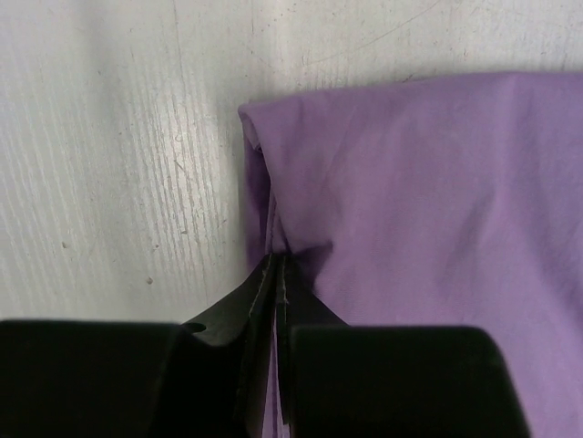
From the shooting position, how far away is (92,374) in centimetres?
3.1

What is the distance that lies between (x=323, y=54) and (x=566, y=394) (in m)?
0.223

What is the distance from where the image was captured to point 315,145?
0.164 metres

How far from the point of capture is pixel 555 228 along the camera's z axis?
0.594ft

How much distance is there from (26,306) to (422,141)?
0.644ft

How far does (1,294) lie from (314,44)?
0.557ft

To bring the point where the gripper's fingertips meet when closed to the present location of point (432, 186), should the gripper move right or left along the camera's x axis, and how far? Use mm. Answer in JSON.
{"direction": "right", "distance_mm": 75}

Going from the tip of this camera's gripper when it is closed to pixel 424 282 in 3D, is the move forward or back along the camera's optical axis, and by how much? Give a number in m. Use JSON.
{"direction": "forward", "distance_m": 0.037}

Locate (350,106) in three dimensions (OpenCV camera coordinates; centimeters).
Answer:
(2.7, -5.4, 16.2)

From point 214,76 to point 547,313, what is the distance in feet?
0.683

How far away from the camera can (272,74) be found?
0.136 m

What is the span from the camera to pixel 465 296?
18.9 centimetres

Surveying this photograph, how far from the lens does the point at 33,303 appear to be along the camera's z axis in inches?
6.20

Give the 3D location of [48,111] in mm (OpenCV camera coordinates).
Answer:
(-93, -43, 134)

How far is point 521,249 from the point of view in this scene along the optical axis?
0.182m

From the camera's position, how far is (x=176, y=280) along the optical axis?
0.158 metres

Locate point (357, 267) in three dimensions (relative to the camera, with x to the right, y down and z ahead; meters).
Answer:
(0.033, 0.022, 0.178)

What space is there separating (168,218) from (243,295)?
68 millimetres

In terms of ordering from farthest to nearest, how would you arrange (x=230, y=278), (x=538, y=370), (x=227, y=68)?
(x=538, y=370), (x=230, y=278), (x=227, y=68)

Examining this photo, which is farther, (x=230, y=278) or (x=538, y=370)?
(x=538, y=370)

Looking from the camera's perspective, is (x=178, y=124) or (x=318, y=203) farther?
(x=318, y=203)

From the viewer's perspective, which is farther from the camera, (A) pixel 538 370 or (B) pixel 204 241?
(A) pixel 538 370

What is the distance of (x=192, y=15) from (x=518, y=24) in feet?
0.407

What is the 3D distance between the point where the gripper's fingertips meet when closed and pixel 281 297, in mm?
51

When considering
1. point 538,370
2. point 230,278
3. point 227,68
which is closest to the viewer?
point 227,68

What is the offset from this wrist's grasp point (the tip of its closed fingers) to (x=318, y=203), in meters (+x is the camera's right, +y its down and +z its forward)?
(0.019, -0.026, 0.018)

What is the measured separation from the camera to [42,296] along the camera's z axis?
6.17 inches
